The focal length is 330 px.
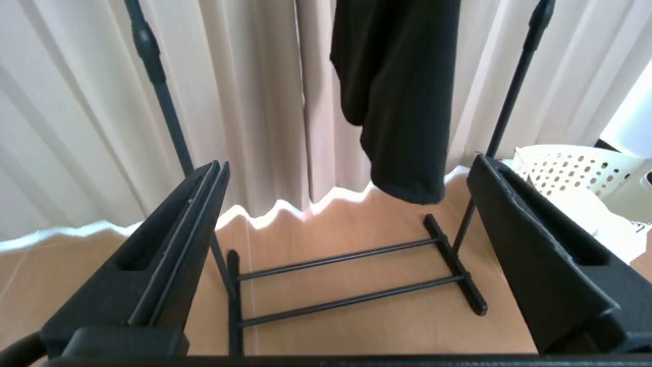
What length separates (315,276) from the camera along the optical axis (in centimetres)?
117.7

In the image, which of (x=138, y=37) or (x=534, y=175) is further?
(x=534, y=175)

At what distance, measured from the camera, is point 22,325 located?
1.076 m

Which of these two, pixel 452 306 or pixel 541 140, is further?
pixel 541 140

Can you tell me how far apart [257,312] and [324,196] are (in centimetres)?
54.5

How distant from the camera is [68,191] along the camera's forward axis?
3.894ft

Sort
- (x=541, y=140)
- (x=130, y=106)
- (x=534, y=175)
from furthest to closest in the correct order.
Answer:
(x=541, y=140) > (x=534, y=175) > (x=130, y=106)

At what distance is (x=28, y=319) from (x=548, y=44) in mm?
2029

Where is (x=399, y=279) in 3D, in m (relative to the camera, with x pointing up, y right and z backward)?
(-0.334, 0.270, -1.162)

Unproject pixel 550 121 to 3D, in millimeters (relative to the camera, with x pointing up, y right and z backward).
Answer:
(277, 1019, -1473)

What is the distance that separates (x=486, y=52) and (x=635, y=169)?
2.018 ft

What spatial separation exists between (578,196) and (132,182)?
1416 millimetres

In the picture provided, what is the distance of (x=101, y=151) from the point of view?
3.578ft

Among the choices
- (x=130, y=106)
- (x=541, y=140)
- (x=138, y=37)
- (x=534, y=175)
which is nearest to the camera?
(x=138, y=37)

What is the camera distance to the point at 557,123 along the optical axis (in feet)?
4.873

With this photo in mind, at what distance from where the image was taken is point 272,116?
1135 millimetres

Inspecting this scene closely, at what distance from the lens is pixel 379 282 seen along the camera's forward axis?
115.4 centimetres

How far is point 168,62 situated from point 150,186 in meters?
0.486

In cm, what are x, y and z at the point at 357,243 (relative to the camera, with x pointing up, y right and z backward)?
(-22.8, 13.4, -128.7)

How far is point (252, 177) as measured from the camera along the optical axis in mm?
1233

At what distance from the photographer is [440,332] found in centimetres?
101.8

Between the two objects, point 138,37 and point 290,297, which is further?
point 290,297

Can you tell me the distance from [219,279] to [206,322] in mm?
155
